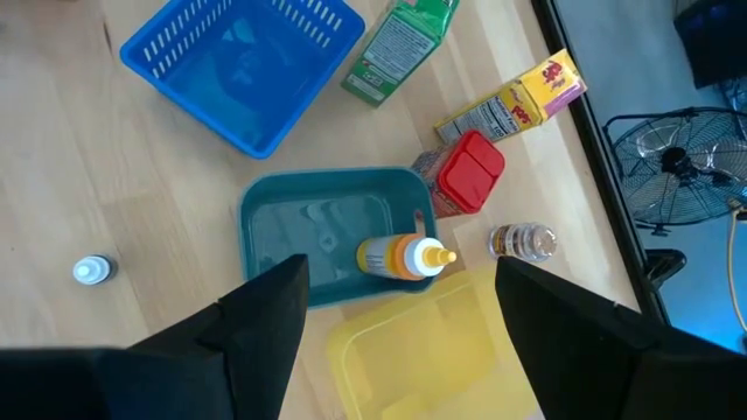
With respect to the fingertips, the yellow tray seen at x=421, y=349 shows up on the right side of the frame.
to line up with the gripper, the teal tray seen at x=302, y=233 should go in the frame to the right.
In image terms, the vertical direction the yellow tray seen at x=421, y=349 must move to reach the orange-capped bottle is up.
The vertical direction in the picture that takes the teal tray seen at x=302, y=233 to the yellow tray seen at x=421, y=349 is down.
